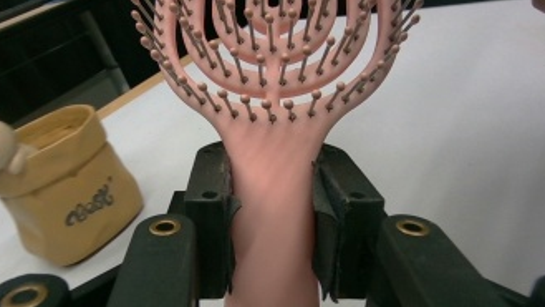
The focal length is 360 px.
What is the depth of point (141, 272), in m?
0.06
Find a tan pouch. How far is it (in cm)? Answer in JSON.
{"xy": [73, 199], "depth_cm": 21.6}
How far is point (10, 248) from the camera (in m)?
0.28
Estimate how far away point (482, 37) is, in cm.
33.1
